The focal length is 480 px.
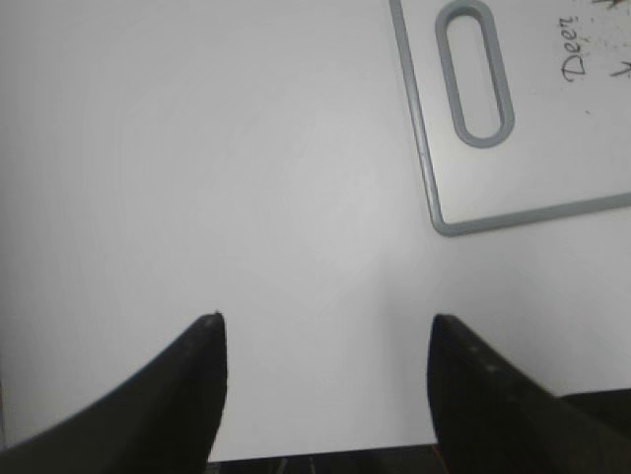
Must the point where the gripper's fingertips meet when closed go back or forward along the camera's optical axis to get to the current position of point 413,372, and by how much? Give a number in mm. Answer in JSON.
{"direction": "forward", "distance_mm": 219}

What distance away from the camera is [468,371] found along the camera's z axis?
9.2 centimetres

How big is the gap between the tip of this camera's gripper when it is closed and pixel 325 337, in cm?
23.9

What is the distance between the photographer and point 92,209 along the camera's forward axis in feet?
1.320

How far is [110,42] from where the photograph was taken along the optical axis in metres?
0.412

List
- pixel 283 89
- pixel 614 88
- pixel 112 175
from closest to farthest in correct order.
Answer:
pixel 614 88
pixel 283 89
pixel 112 175

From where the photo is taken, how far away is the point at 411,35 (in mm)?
354

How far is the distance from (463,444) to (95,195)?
0.380 meters

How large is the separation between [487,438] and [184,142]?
1.149 feet

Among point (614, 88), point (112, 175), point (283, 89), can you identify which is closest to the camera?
point (614, 88)

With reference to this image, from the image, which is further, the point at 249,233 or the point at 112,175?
the point at 112,175

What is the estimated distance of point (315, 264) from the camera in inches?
14.15

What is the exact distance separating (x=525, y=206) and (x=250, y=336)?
217 millimetres

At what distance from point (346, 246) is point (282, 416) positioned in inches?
5.22

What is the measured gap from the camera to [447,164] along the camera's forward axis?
34.2cm

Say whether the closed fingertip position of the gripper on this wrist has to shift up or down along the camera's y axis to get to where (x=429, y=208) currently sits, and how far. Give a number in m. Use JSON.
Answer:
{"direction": "up", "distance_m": 0.042}

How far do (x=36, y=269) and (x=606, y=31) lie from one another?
0.467 meters

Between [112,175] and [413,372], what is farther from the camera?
[112,175]

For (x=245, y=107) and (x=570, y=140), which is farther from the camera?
(x=245, y=107)

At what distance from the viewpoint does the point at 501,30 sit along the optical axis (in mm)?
340

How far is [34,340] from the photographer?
404 millimetres

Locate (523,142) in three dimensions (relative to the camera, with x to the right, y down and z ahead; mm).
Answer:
(140, -54, 332)

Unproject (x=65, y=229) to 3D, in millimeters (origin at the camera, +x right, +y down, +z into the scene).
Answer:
(-210, 6, 406)

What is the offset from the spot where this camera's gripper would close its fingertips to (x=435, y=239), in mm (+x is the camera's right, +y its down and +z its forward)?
(81, -20, 223)

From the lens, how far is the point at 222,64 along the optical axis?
0.388 metres

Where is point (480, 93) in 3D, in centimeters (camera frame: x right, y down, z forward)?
(11.4, -9.1, 34.3)

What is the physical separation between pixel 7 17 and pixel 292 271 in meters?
0.349
